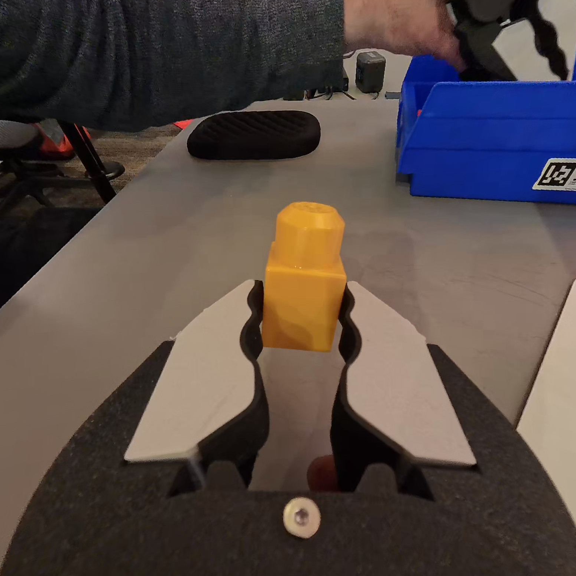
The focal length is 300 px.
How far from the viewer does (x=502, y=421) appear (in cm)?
6.5

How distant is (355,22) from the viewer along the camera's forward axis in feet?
0.929

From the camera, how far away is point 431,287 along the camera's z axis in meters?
0.234

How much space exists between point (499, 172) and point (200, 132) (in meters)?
0.377

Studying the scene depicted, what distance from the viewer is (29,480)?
16.4cm

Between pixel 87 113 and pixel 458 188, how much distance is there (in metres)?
0.359

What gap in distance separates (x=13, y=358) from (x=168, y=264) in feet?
0.428

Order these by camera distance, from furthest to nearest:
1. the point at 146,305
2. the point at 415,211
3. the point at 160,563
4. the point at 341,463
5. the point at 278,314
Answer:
the point at 415,211
the point at 146,305
the point at 341,463
the point at 278,314
the point at 160,563

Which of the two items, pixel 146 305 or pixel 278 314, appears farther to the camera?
pixel 146 305

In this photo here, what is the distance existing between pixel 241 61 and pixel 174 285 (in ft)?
0.685

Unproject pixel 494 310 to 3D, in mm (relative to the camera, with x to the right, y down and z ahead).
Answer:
(153, 17, 213)

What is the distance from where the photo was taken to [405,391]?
0.073 m

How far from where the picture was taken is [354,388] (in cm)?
7.4

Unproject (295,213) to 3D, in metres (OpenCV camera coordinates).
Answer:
(0.003, -0.027, 0.113)

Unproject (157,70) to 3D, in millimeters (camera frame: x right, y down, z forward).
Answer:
(-112, -186, 280)

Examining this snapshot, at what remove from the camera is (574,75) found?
0.365m

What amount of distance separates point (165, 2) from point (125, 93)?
0.077 metres

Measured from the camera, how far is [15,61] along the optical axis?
25.4cm

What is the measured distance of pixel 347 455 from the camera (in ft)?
0.235

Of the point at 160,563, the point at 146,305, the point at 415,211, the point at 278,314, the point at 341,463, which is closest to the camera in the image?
the point at 160,563

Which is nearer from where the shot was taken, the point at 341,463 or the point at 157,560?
the point at 157,560

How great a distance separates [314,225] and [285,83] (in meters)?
0.265
